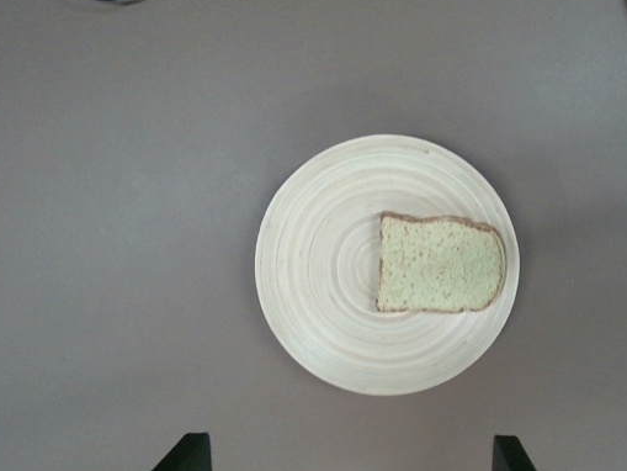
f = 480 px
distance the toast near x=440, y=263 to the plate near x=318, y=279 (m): 0.15
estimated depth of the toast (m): 0.55
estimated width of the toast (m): 0.14
